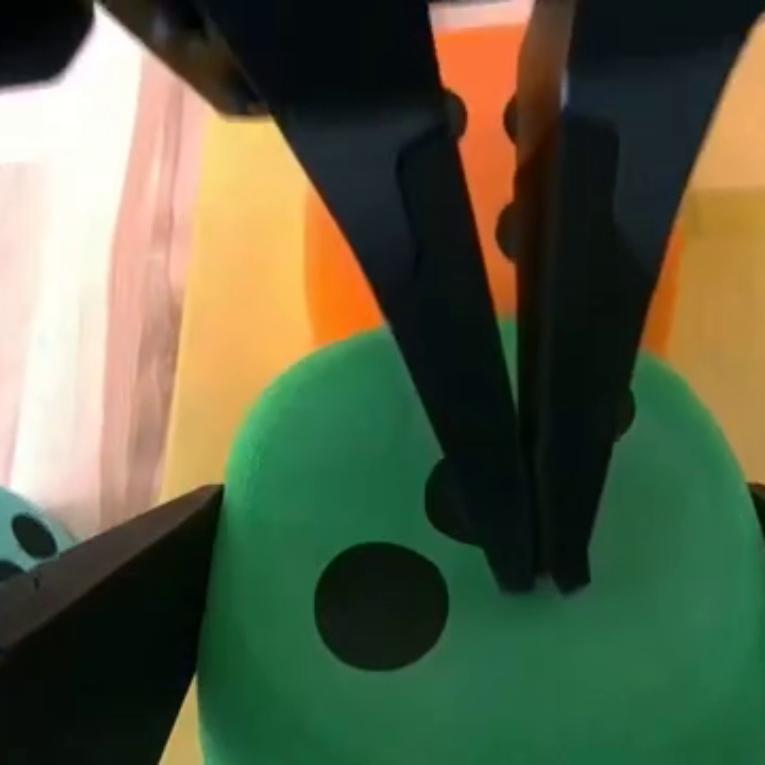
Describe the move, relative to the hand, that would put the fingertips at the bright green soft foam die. 1.6 centimetres to the left, then 0.6 centimetres down, then 2.7 centimetres back
